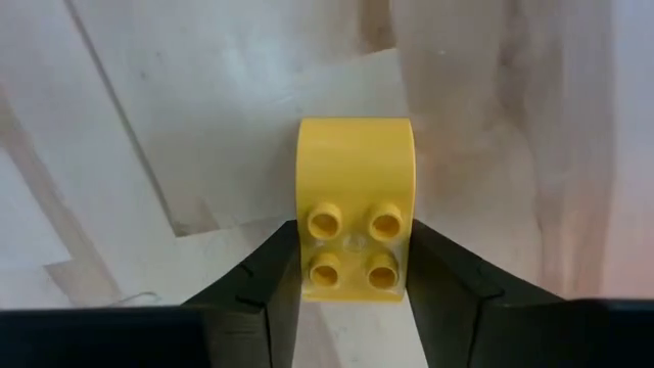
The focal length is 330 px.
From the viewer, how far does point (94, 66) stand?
0.324 ft

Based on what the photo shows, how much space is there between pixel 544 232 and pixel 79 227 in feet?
0.535

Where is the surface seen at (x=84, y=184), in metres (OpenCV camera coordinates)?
(-0.083, 0.001, 0.113)

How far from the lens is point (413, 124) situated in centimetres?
10.0

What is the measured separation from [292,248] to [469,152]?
62 mm

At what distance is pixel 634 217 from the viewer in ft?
0.351

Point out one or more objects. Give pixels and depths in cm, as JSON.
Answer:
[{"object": "yellow block", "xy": [357, 209], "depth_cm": 9.1}]

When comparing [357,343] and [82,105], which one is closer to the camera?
[82,105]

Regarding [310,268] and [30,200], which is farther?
[30,200]

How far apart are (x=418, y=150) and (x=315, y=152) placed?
0.034 meters

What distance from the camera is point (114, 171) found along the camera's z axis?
11.1cm

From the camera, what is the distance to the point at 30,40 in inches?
3.82

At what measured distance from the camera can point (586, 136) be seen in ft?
0.323

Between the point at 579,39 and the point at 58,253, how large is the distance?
18.5cm

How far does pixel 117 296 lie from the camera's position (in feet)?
0.427

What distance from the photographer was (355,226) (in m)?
0.093

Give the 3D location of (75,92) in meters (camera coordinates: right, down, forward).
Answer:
(-0.077, -0.027, 0.102)
